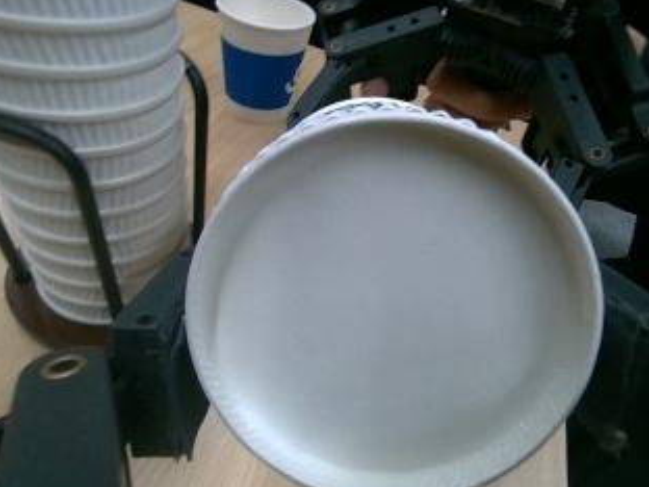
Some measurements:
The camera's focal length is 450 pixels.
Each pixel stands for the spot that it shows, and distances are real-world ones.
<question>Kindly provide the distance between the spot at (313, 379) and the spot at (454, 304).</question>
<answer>0.026 meters.</answer>
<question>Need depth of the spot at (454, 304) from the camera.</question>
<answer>0.070 meters.</answer>
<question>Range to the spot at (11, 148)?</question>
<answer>0.156 meters.</answer>
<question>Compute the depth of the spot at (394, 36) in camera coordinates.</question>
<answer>0.177 meters.</answer>
